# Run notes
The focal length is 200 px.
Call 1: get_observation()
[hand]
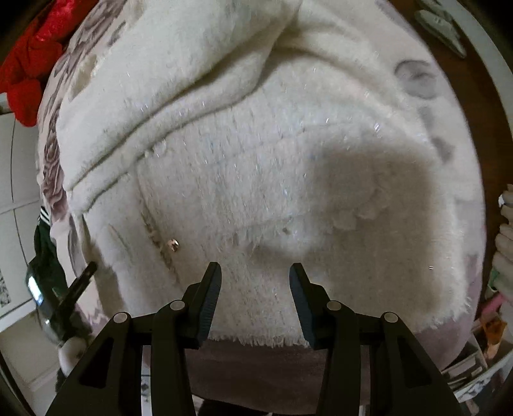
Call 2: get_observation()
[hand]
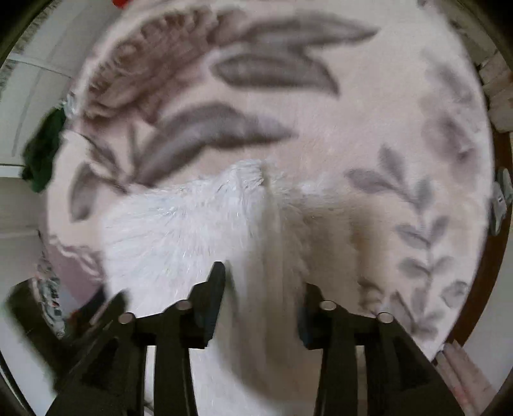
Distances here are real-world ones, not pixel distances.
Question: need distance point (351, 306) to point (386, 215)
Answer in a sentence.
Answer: The Euclidean distance from point (351, 306) to point (386, 215) measures 104 millimeters.

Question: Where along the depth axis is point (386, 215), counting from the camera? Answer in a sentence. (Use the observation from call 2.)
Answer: Point (386, 215) has a depth from the camera of 175 millimeters.

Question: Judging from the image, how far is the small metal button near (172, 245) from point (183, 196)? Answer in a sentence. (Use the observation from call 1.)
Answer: A straight line from the small metal button near (172, 245) to point (183, 196) would be 50 millimeters long.

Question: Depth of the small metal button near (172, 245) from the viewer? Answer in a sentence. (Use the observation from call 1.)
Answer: The small metal button near (172, 245) sits 175 millimeters from the camera.

